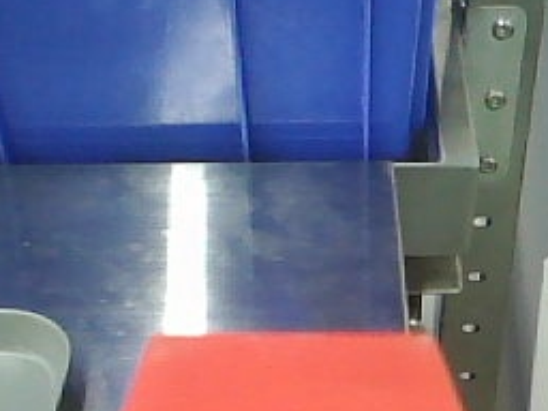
<question>What depth does the camera see the steel table @ (245, 230) at (m)? Number only.</question>
<answer>0.517</answer>
<question>Point (217, 120) is less than 0.31 m from camera, true? Return a boolean.</question>
<answer>False</answer>
<question>Is point (41, 118) nearer than 1 m to the camera or not? Return a boolean.</question>
<answer>True</answer>
<question>distance from camera to point (292, 135) (m)? Number only.</question>
<answer>0.579</answer>
<question>Need to know the nearer one: point (221, 22) or point (534, 159).</question>
<answer>point (221, 22)</answer>
<question>From the viewpoint of this shot, is point (50, 146) under 0.3 m away? Return a boolean.</question>
<answer>False</answer>
<question>Need depth of point (386, 212) from the camera. Report lengths in m. Number only.</question>
<answer>0.525</answer>
